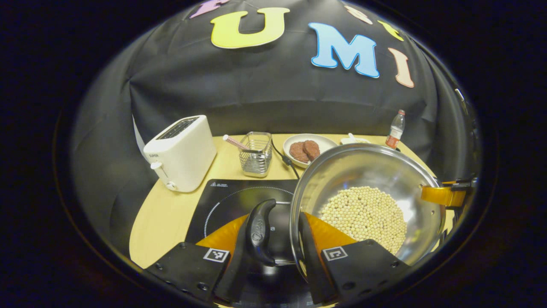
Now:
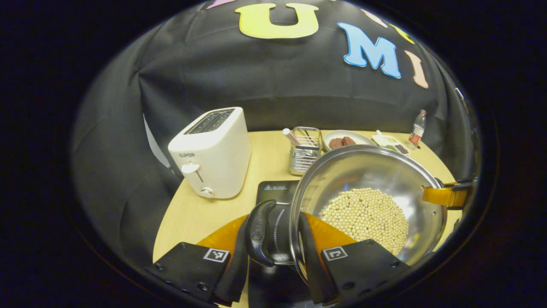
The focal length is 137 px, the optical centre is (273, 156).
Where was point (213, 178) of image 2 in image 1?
[177, 175]
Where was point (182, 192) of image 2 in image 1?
[157, 187]
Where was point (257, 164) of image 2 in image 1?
[219, 164]
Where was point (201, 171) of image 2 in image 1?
[165, 168]
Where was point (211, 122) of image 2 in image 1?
[180, 128]
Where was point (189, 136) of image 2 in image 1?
[159, 141]
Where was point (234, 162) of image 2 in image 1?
[192, 162]
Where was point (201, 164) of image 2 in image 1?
[164, 163]
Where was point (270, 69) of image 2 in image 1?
[236, 78]
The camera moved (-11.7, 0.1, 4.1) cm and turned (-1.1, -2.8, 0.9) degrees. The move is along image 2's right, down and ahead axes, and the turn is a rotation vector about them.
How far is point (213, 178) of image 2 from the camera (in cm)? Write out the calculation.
Match in image 1: (177, 175)
Lens distortion: too large to triangulate
Depth: about 25.4 cm
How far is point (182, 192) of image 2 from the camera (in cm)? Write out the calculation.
Match in image 1: (157, 187)
Lens distortion: too large to triangulate
Depth: about 31.7 cm
